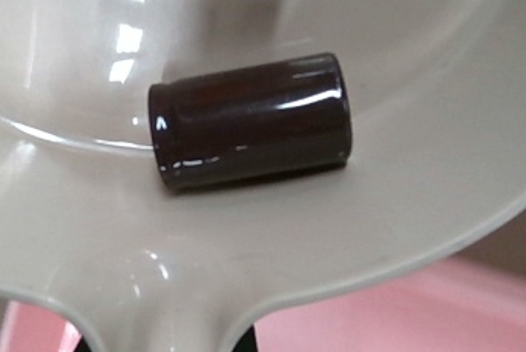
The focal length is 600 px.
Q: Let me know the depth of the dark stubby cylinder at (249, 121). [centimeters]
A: about 16.6 centimeters
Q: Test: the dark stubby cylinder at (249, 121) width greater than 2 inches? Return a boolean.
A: false
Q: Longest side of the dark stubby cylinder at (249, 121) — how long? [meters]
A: about 0.055 meters
